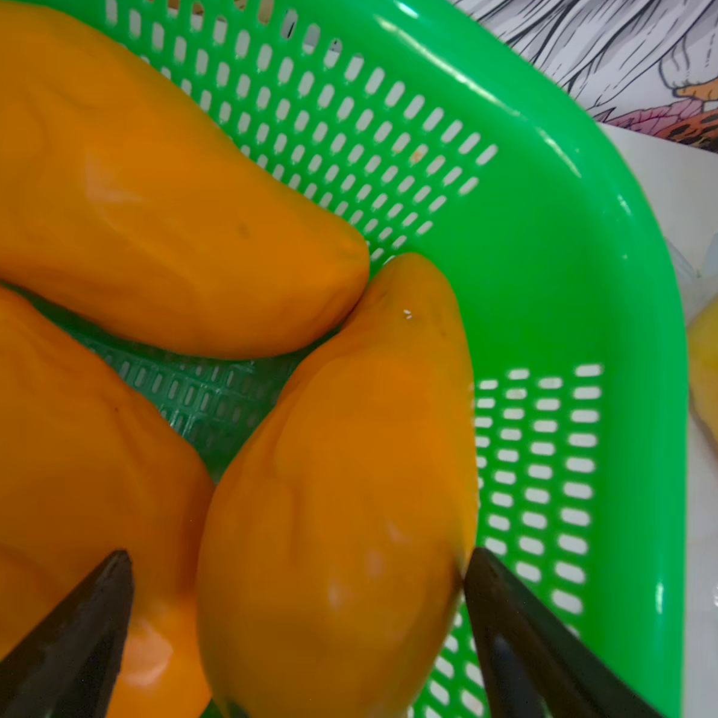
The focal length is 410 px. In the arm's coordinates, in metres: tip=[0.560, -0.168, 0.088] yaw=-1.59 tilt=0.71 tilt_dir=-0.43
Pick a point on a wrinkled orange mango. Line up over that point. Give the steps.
Wrinkled orange mango: at (76, 179)
Where the gripper would land: (304, 574)
Offset right in the image ≈ -0.058 m
Offset up in the image ≈ 0.090 m
Image right, in the arm's axes = (cos(yaw), sin(yaw)) = (cos(-1.59), sin(-1.59)) = (-0.019, -1.000)
Image up, in the arm's axes = (-sin(yaw), cos(yaw)) = (1.000, -0.019)
Move = offset right × image right + offset up × image up = -0.058 × (-0.019, -1.000) + 0.090 × (1.000, -0.019) = (0.091, 0.056) m
New position = tip + move = (0.560, -0.168) + (0.091, 0.056) = (0.651, -0.112) m
Length of the move = √(0.091² + 0.056²) = 0.107 m
Lined up before moving (within 0.02 m)? 0.107 ≥ 0.02, so no
